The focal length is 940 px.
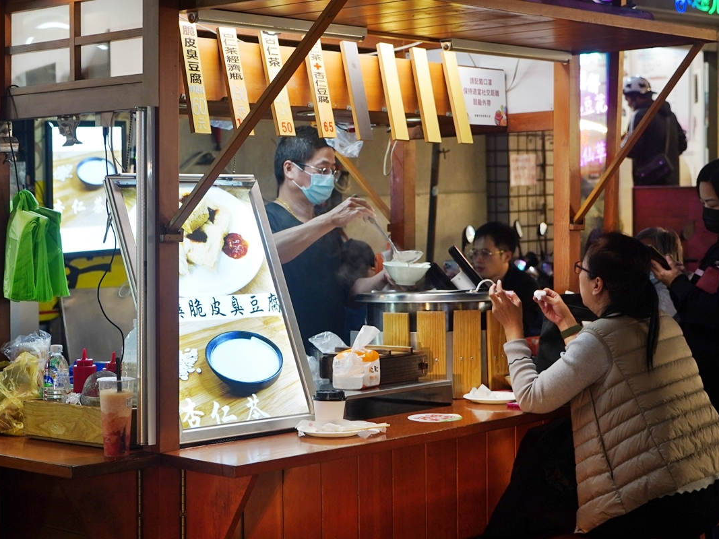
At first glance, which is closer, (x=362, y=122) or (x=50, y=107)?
(x=50, y=107)

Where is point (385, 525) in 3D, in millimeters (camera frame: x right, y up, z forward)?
(96, -958, 3514)

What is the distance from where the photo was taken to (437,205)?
28.2ft

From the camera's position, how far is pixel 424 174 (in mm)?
8503

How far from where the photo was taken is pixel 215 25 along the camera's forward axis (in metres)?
3.84

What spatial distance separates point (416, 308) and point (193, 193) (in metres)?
1.41

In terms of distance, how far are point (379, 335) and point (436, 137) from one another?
0.92 metres

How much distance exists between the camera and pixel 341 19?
377 centimetres

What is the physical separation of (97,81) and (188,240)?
0.66 metres

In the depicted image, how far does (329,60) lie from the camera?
4.28 metres

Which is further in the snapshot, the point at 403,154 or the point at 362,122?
the point at 403,154

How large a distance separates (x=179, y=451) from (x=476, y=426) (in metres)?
1.11

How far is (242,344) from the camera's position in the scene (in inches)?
137

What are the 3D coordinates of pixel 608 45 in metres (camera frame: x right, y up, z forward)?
(1.21, 1.09, 4.59)

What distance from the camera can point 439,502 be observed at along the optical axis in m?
3.72

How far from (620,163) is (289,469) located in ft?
7.90

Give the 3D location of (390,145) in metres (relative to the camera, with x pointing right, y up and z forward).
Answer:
(0.19, 0.76, 5.75)

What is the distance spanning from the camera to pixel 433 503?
3.70 m

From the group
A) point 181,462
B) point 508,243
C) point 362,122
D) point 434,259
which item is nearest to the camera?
point 181,462

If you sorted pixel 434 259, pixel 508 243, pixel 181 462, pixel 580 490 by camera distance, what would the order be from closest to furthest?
pixel 181 462 < pixel 580 490 < pixel 508 243 < pixel 434 259

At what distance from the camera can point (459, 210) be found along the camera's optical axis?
28.8ft

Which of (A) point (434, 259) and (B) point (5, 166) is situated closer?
(B) point (5, 166)

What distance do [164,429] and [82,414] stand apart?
12.3 inches
